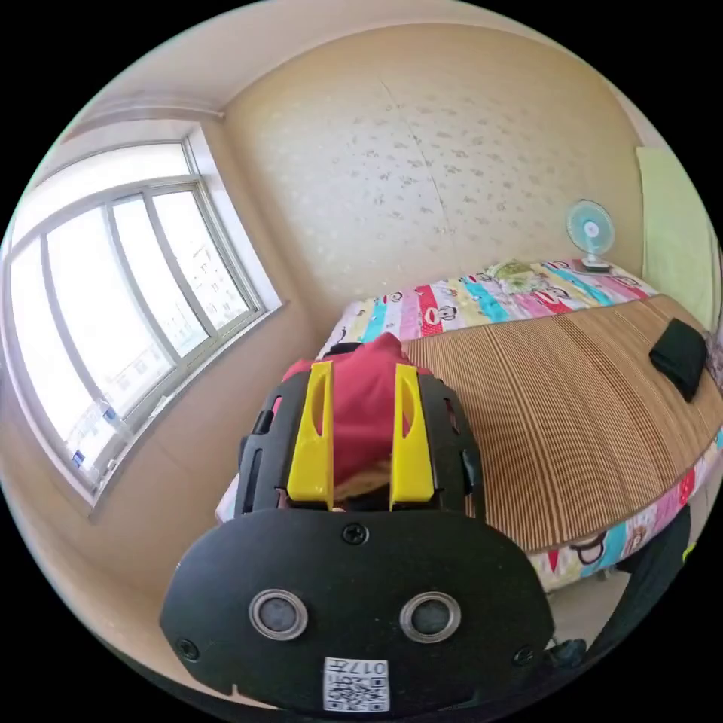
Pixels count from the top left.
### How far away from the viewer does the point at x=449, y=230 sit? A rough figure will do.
around 4 feet

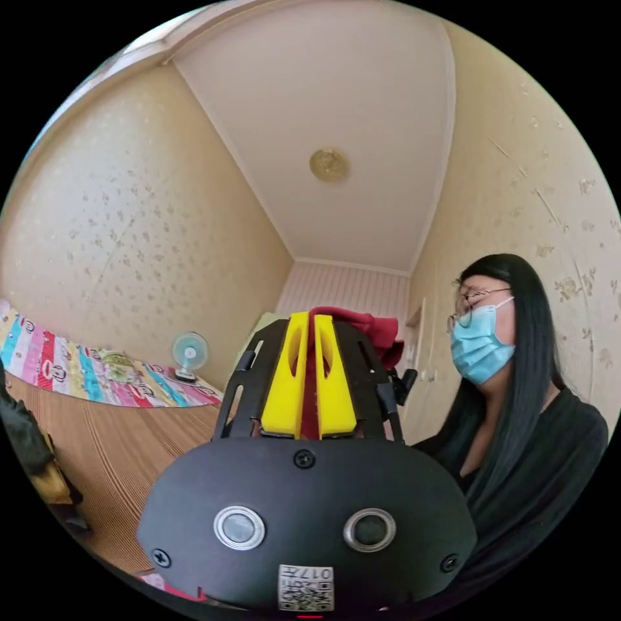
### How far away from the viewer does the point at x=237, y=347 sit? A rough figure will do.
around 8 feet

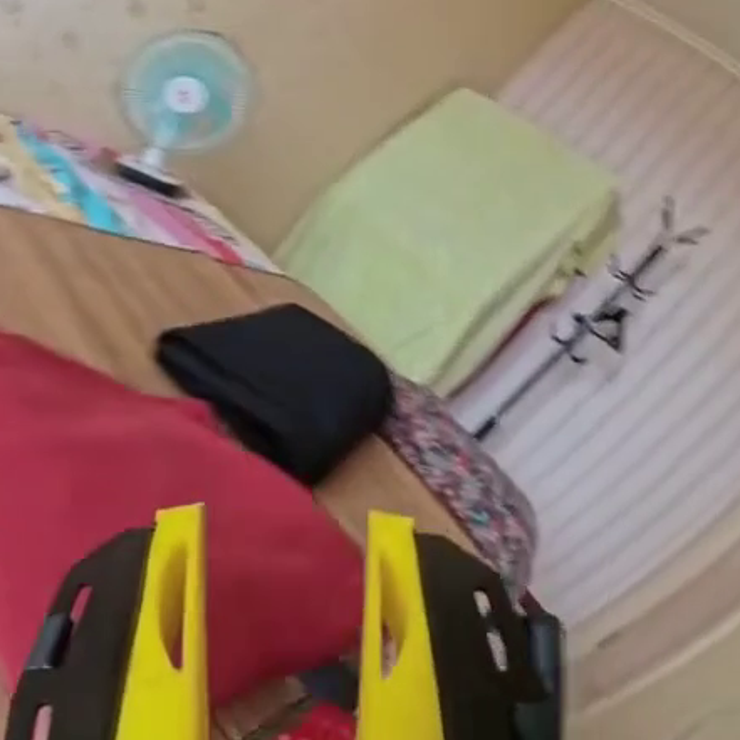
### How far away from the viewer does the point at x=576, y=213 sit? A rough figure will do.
around 6 feet

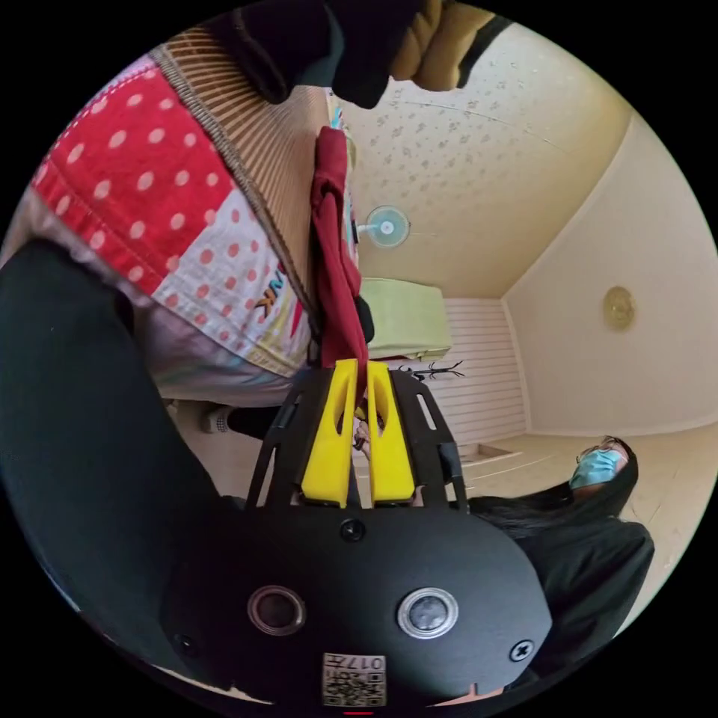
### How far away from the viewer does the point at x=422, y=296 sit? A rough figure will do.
around 9 feet

